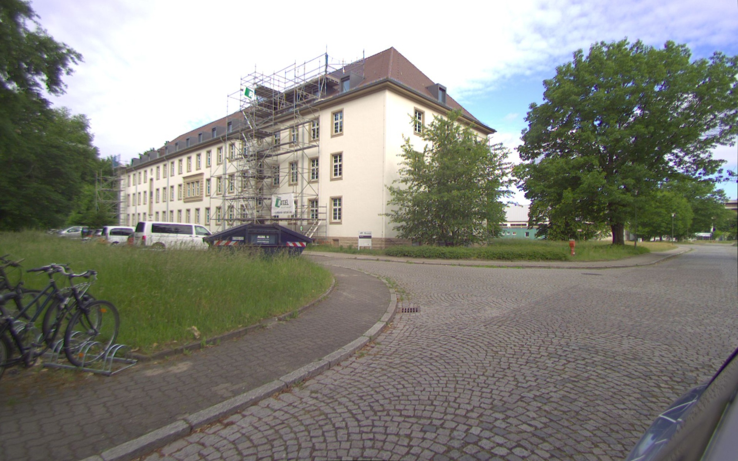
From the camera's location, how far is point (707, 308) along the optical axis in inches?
289

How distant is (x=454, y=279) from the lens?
39.1 feet

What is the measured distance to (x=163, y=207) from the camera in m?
57.4

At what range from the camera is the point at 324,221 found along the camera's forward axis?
106 feet

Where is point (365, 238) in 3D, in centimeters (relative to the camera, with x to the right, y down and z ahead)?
(10, 82, 2636)

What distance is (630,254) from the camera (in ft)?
87.3

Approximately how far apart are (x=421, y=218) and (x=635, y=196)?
659 inches

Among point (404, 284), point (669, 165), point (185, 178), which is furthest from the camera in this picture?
point (185, 178)

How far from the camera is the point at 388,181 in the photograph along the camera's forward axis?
27996 millimetres

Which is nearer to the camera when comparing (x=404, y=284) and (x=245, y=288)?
(x=245, y=288)

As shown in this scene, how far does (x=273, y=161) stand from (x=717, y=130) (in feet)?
124

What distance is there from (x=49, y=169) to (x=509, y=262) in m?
37.8

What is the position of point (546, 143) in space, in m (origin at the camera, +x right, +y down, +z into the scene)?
(20.08, -8.75, 41.91)

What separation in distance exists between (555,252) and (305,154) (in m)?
21.9

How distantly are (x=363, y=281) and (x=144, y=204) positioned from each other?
208 ft

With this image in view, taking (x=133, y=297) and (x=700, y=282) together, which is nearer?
(x=133, y=297)

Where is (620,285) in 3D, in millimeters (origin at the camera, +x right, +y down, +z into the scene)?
(7068, 1575, 10529)

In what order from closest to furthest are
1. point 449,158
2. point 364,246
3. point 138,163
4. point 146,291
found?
point 146,291 → point 449,158 → point 364,246 → point 138,163

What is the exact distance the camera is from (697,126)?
29707mm

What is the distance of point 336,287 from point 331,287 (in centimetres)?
44

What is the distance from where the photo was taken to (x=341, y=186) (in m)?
30.9

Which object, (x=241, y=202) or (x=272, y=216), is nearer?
(x=272, y=216)

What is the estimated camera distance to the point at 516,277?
40.5ft
